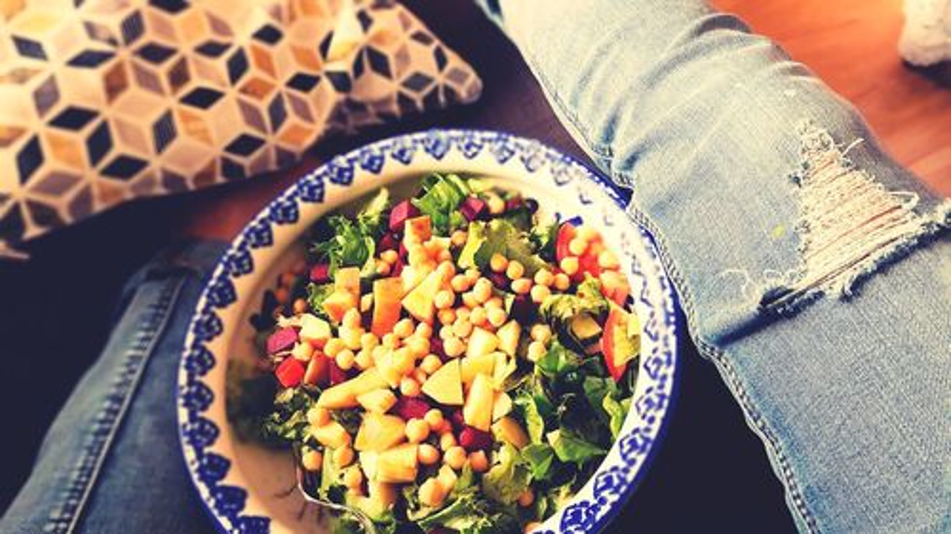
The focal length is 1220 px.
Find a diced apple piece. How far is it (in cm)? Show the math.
Pixel: (350, 390)
Endpoints: (318, 405), (381, 377)
Span in pixels = sqrt((381 - 318)^2 + (405 - 377)^2) = 69 px
Actual span: about 3.0 cm
Distance from the camera = focal length * actual span / span in pixels = 1220 * 3.0 / 69 = 53.0 cm
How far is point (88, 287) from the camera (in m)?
0.689
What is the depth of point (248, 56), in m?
0.639
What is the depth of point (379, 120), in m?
0.677
